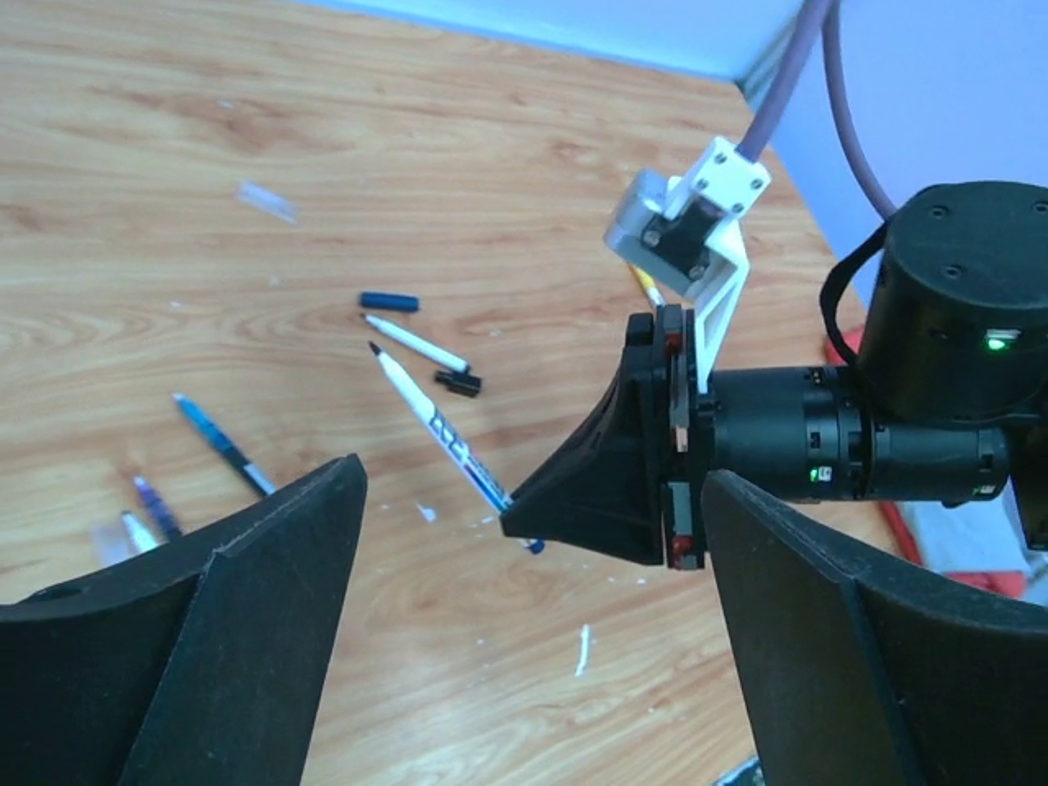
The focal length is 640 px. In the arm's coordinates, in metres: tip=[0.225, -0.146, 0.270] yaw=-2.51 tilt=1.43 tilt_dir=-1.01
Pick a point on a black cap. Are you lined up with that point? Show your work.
Black cap: pixel (457, 382)
Spot straight below the gripper: (323, 645)
Offset right in the picture: about 0.057 m
Offset up in the picture: about 0.183 m
Picture right, in the arm's axes = (cos(yaw), sin(yaw)) = (cos(-2.51), sin(-2.51)) = (-0.807, -0.590)
Picture up, in the arm's axes = (-sin(yaw), cos(yaw)) = (0.590, -0.807)
Move = offset right * picture right + offset up * picture up = 0.057 * (-0.807, -0.590) + 0.183 * (0.590, -0.807) = (0.062, -0.181) m
Goal = tip + move = (0.225, -0.146) + (0.062, -0.181) = (0.287, -0.327) m
Length of the move = sqrt(0.062^2 + (-0.181)^2) = 0.191 m
Lined up (within 0.02 m)? 0.191 >= 0.02, so no
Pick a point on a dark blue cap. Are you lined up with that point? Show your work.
Dark blue cap: pixel (388, 303)
Spot straight below the gripper: (323, 645)
Offset right in the picture: about 0.000 m
Offset up in the picture: about 0.234 m
Picture right, in the arm's axes = (cos(yaw), sin(yaw)) = (cos(-2.51), sin(-2.51)) = (-0.807, -0.590)
Picture up, in the arm's axes = (-sin(yaw), cos(yaw)) = (0.590, -0.807)
Move = offset right * picture right + offset up * picture up = 0.000 * (-0.807, -0.590) + 0.234 * (0.590, -0.807) = (0.138, -0.189) m
Goal = tip + move = (0.225, -0.146) + (0.138, -0.189) = (0.363, -0.335) m
Length of the move = sqrt(0.138^2 + (-0.189)^2) = 0.234 m
Lined up (within 0.02 m)? 0.234 >= 0.02, so no
